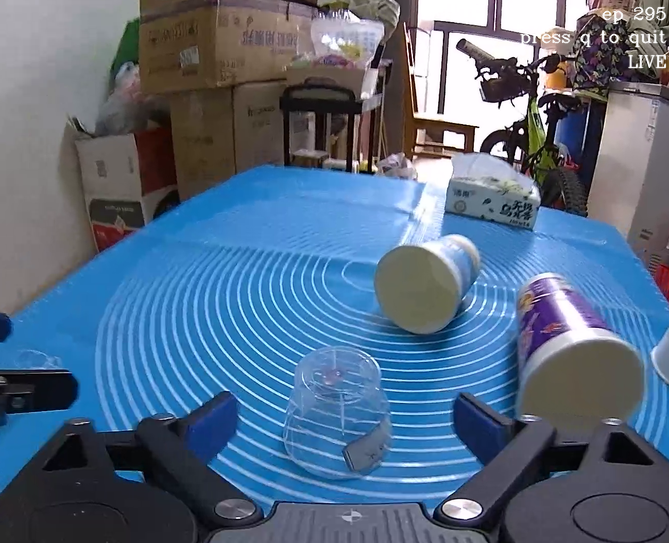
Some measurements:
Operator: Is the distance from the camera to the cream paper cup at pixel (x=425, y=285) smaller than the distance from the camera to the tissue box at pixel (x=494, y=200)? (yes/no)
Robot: yes
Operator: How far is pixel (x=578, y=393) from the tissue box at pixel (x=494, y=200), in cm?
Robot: 36.8 cm
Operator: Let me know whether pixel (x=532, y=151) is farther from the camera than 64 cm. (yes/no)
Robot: yes
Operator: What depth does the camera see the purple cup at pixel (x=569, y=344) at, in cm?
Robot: 16.5 cm
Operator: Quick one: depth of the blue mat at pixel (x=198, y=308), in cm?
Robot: 31.8 cm
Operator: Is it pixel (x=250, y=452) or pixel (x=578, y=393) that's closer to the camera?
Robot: pixel (x=578, y=393)
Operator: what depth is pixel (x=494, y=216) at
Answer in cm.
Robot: 49.8 cm
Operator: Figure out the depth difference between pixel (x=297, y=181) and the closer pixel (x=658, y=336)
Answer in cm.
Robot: 36.0 cm
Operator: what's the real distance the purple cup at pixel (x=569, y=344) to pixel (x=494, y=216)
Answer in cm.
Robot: 36.6 cm
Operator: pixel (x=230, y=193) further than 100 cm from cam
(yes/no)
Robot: no
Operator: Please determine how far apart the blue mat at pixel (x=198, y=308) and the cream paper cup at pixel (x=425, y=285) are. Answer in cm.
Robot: 18.9 cm
